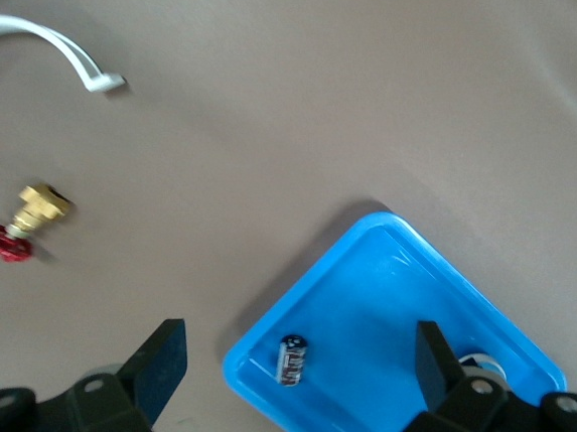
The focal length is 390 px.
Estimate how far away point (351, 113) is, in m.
0.404
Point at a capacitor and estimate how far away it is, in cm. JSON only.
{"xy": [290, 360], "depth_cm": 41.9}
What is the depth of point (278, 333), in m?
0.442
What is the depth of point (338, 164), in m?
0.413
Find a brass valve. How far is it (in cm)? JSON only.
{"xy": [29, 221], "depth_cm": 37.8}
